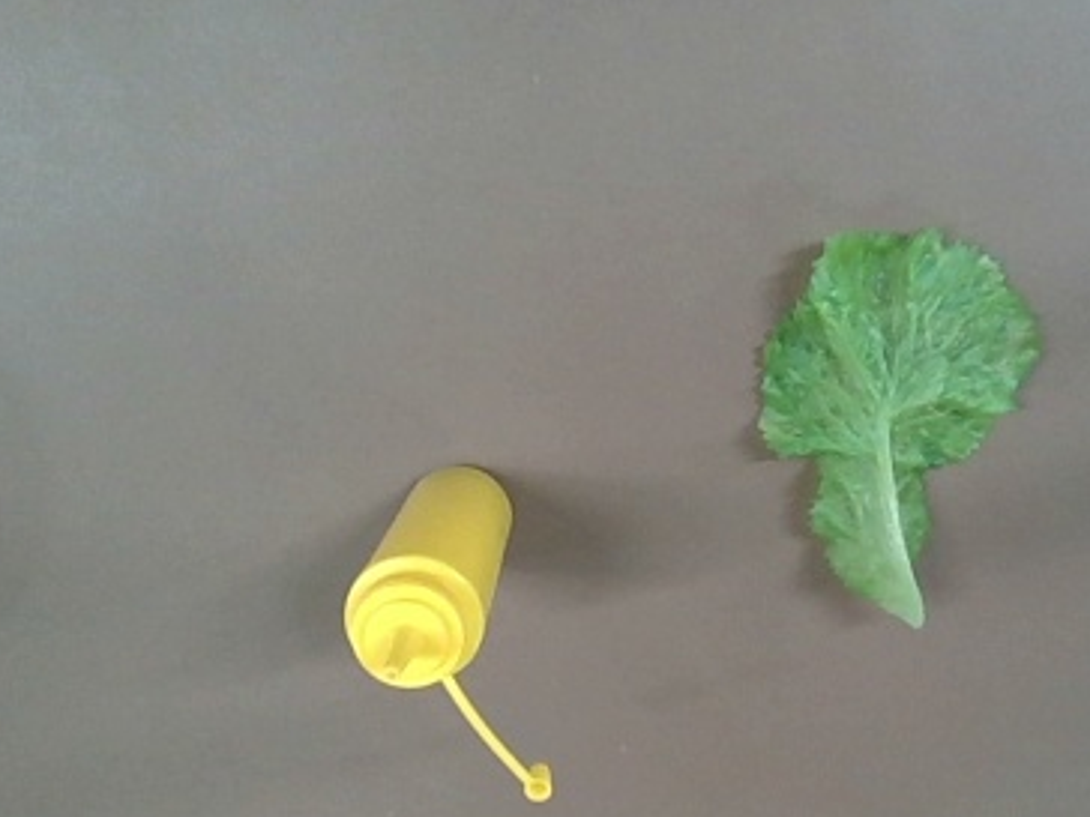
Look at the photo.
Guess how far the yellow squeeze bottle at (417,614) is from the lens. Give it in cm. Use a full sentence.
In this image, the depth of the yellow squeeze bottle at (417,614) is roughly 38 centimetres.
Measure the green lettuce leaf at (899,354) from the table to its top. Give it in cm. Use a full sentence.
In this pose, the height of the green lettuce leaf at (899,354) is 3 centimetres.
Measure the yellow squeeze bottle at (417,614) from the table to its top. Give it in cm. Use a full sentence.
The yellow squeeze bottle at (417,614) stands 15 centimetres high.
